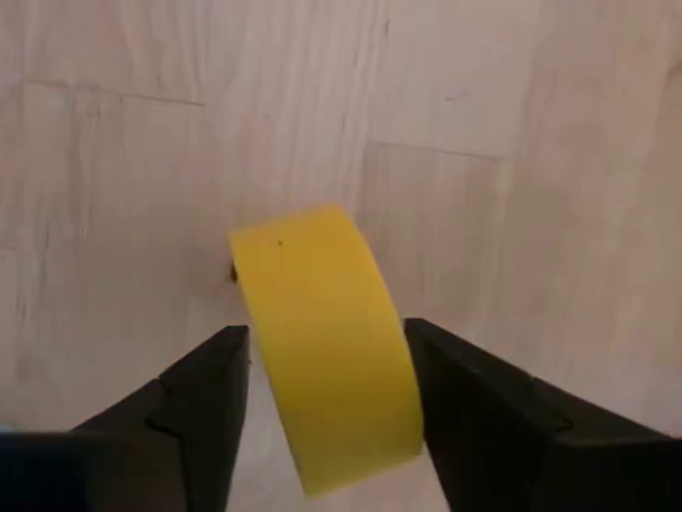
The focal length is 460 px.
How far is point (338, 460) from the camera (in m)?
0.083
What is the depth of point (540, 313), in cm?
15.0
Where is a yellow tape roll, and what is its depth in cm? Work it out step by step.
Location: (328, 343)
Opposite edges: (263, 367), (399, 323)
Apparent size = √((399 - 263)² + (367 - 323)²) = 143 px
Actual size ≈ 2.6 cm
Distance from the camera = focal length · actual size / apparent size = 460 · 2.6 / 143 = 8.4 cm
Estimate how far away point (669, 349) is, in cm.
16.0
